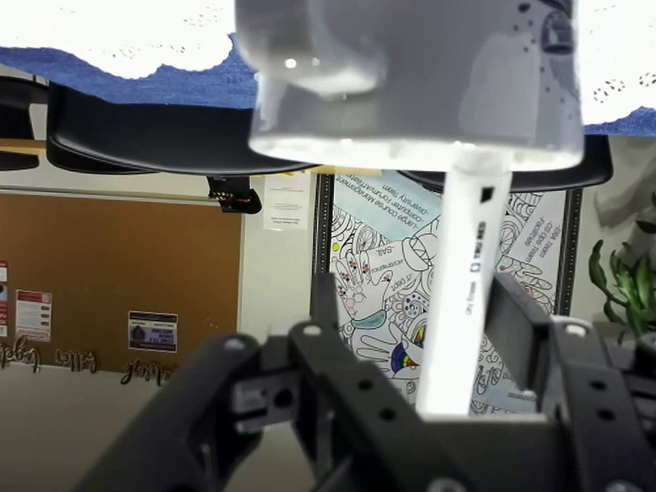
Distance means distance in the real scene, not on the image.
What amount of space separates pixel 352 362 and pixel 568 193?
2.75 metres

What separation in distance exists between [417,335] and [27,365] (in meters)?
2.36

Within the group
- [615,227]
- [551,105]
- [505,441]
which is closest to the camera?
[505,441]

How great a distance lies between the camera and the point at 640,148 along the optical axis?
2465 millimetres

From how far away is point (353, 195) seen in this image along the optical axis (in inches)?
106.51

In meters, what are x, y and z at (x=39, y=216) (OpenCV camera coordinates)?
(-1.717, -0.177, 2.952)

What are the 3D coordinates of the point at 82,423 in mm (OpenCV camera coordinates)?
(-1495, 1080, 3025)

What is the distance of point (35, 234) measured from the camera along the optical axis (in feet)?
9.72

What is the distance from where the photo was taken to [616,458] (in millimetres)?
76

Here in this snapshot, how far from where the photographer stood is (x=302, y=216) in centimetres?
266.6

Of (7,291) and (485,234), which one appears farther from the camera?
(7,291)

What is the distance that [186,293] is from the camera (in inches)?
113.17

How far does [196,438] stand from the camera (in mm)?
89

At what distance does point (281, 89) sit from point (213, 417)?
77mm

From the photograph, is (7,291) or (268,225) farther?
(7,291)

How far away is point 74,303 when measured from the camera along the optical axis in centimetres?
296.8

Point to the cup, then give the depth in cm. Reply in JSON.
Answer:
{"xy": [416, 69], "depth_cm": 10.6}

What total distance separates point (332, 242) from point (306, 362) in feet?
8.63
